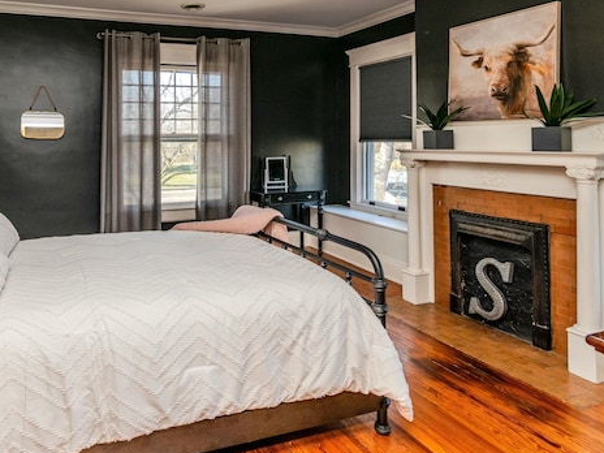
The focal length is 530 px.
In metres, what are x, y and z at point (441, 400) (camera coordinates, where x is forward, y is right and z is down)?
(2.78, 0.71, 0.88)

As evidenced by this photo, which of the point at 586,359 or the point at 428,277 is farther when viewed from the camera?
the point at 428,277

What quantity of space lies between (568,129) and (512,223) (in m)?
0.74

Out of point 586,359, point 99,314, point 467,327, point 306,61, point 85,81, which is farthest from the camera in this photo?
point 306,61

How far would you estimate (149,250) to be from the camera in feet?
9.39

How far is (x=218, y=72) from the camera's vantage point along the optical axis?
5.36 m

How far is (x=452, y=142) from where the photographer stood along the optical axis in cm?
398

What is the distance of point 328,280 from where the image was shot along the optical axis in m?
2.35

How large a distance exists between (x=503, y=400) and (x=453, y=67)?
238 cm

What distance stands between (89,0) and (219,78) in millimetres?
1423

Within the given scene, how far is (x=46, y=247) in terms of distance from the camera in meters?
2.97

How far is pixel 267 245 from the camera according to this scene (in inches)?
122

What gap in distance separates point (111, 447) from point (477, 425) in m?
1.63

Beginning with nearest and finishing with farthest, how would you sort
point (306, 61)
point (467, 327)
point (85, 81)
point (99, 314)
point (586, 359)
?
point (99, 314)
point (586, 359)
point (467, 327)
point (85, 81)
point (306, 61)

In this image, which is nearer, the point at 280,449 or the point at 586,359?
the point at 280,449

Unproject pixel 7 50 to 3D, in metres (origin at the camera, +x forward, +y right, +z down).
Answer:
(4.63, -2.69, -1.61)

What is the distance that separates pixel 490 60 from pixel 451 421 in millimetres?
2401

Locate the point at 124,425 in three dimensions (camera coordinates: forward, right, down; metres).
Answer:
(1.89, -0.64, 0.71)

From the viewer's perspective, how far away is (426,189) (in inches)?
167

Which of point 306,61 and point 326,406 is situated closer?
point 326,406

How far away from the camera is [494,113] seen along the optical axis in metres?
3.68

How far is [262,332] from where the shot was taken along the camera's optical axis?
2.10m

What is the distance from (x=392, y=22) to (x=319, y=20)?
2.61 ft
